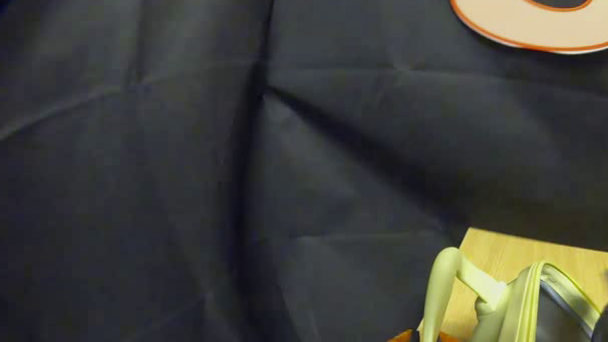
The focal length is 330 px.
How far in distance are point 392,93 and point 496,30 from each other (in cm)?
21.5

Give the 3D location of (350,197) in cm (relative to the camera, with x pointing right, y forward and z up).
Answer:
(9.6, 66.0, -6.1)

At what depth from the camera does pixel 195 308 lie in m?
0.536

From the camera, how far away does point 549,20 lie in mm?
306

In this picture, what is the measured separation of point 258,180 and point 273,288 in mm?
280

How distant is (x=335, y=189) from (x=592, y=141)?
493 mm

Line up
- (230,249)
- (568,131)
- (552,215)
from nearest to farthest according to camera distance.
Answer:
(568,131) → (552,215) → (230,249)

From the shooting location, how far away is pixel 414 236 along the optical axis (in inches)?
25.32

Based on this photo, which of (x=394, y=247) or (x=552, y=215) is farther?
(x=394, y=247)

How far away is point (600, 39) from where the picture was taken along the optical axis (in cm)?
26.4

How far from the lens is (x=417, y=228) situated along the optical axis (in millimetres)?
637

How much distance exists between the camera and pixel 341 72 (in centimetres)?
56.3

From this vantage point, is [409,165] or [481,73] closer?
[481,73]

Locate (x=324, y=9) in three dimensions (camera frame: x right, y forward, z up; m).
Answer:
(0.010, 0.521, 0.329)

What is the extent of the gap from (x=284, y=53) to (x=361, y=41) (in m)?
0.159

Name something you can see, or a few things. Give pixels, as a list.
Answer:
- pale handle [440, 299]

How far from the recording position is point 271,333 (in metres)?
0.688

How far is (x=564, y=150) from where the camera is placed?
1.239 feet
